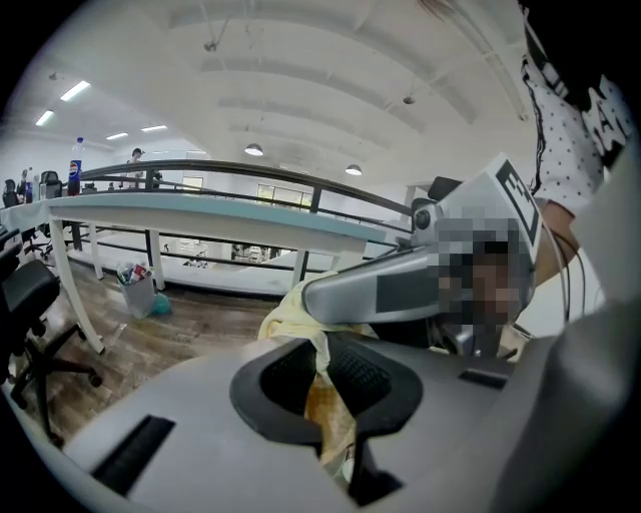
Input: Between pixel 330,159 and pixel 237,170, what's the distance?
[a] 9673 mm [b] 16368 mm [c] 3379 mm [d] 5717 mm
Output: d
Input: Tell me whether pixel 315,245 is closer to the camera than pixel 273,130.
[a] Yes [b] No
Output: a
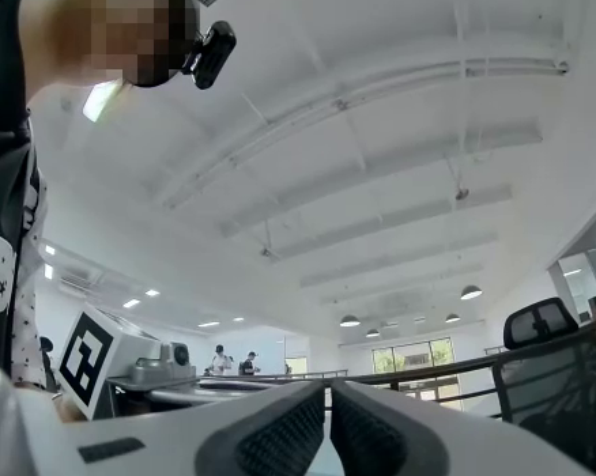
Input: Between pixel 193,339 and pixel 331,237, what's the distance?
[a] 4997 mm [b] 10712 mm
Output: a
Input: Tell me whether pixel 378,208 is closer to the camera than pixel 331,237.
[a] No [b] Yes
Output: b
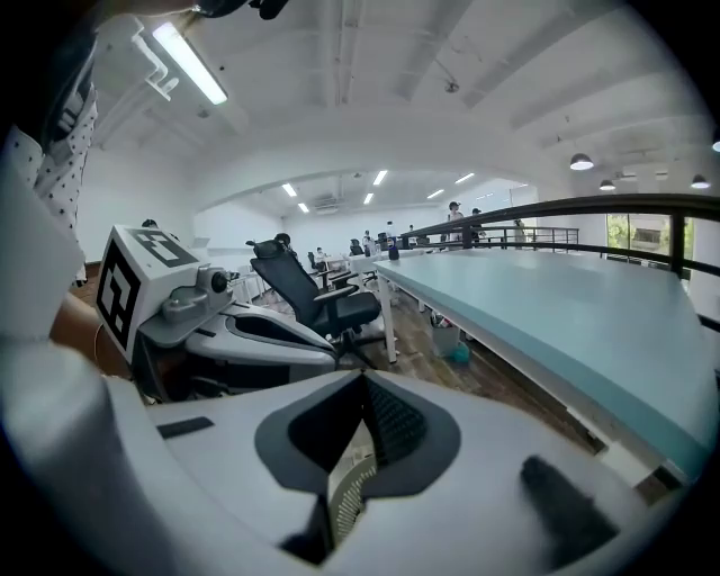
Input: Between pixel 225,212 and pixel 385,318, what's the distance?
[a] 4095 mm [b] 6264 mm [c] 1751 mm [d] 2677 mm
Output: a
Input: Tell me whether pixel 215,260 is closer to the camera than pixel 410,341.
[a] Yes [b] No
Output: b
